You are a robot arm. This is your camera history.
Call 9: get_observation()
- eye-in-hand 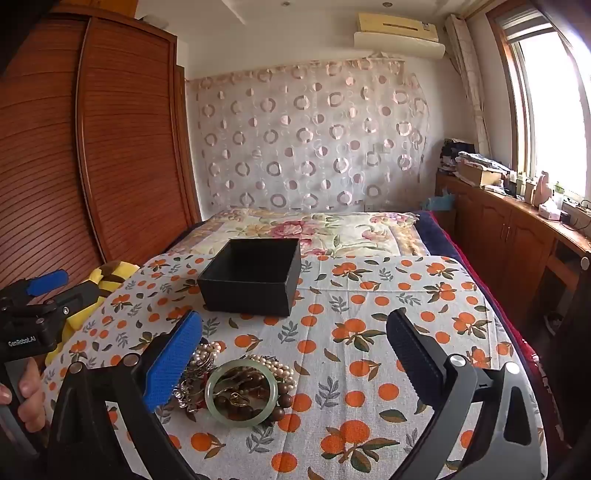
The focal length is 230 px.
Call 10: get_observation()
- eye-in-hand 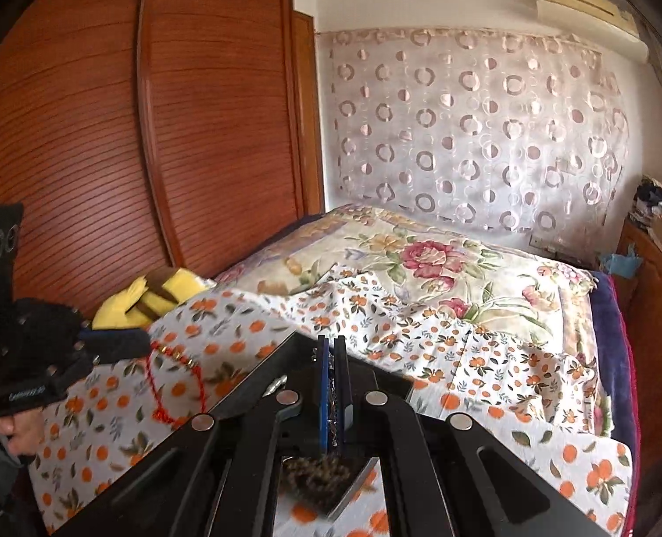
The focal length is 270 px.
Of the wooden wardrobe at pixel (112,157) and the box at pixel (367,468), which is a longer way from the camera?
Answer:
wooden wardrobe
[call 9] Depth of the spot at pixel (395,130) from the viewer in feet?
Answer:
5.7
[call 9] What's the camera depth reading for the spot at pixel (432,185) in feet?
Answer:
6.2
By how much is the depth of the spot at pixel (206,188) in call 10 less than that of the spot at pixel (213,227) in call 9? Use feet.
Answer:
1.4
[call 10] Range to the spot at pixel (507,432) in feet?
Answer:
0.6
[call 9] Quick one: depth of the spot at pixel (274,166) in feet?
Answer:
6.8
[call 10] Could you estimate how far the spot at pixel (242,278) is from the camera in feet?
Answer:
2.7
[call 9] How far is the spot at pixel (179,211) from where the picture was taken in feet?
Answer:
4.2
